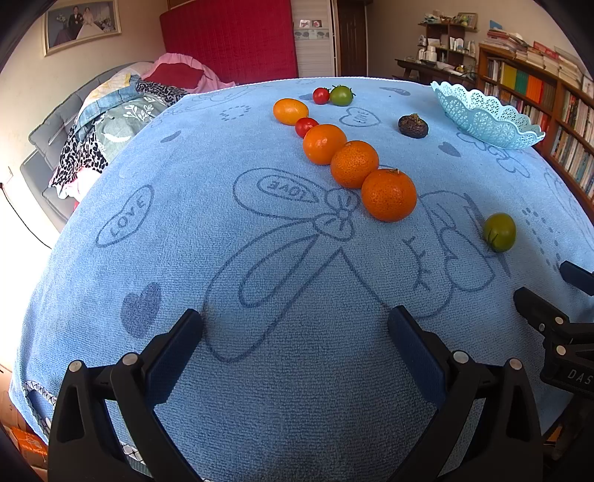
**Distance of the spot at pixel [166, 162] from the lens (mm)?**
221 mm

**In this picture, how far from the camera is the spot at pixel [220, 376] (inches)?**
3.7 in

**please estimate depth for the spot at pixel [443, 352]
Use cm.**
6.4 cm

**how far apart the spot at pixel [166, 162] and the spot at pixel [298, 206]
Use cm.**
17.5 cm

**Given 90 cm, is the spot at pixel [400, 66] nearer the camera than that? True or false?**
False

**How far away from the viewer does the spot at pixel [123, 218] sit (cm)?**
16.6 cm

